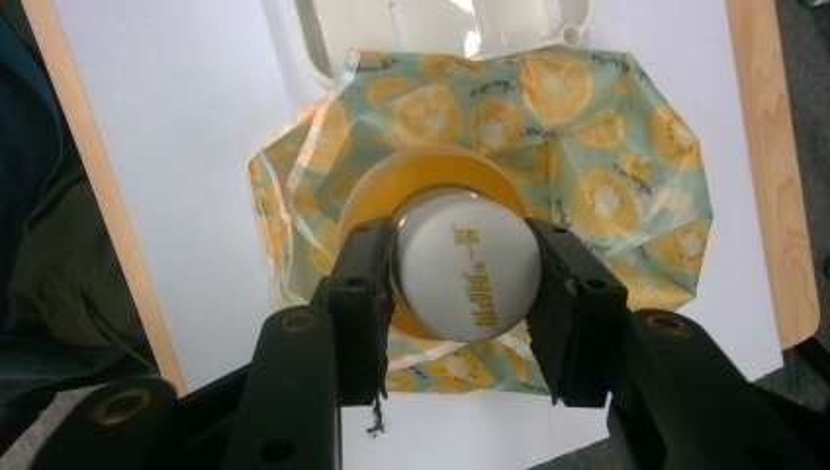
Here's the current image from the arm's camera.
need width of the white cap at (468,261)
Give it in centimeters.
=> 3.0 cm.
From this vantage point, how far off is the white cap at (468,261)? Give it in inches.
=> 3.5 in.
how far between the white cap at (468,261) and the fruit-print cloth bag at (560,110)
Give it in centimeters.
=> 21.9 cm.
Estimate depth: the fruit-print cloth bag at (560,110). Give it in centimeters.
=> 27.3 cm.
